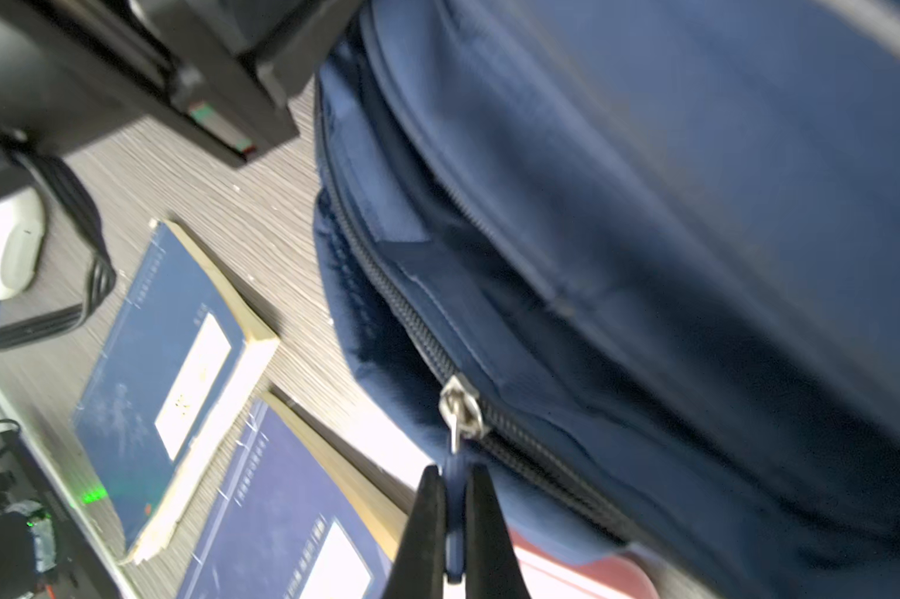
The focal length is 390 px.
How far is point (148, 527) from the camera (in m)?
0.263
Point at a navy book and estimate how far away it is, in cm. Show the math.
Pixel: (189, 349)
Opposite edges: (116, 513), (222, 273)
Size in the image = sqrt((222 - 116)^2 + (513 - 273)^2) = 262 px
Actual size: about 18.8 cm
Distance from the camera = focal length * actual size / size in the image = 390 * 18.8 / 262 = 28.0 cm
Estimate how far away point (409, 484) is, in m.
0.214
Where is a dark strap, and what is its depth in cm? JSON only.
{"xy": [52, 176], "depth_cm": 8.6}
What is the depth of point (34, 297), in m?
0.360
